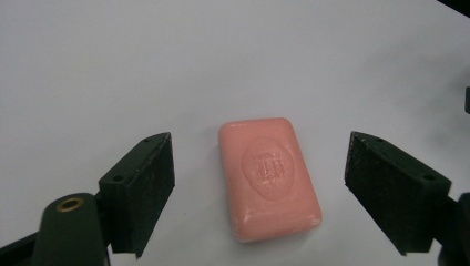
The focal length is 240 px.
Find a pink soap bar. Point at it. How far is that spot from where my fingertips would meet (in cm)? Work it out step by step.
Where the fingertips would meet: at (255, 149), depth ≈ 11.4 cm
Pink soap bar: at (273, 202), depth ≈ 14.1 cm
Ahead = object depth - fingertip depth = 14.1 - 11.4 = 2.7 cm
Right of the fingertips ≈ 1.3 cm
Down from the fingertips ≈ 3.3 cm
Total distance = √(ahead² + right² + down²) = √(2.7² + 1.3² + 3.3²) = 4.5 cm
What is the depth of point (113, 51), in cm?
23.1
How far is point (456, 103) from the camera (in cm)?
23.0
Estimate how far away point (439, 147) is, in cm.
20.2
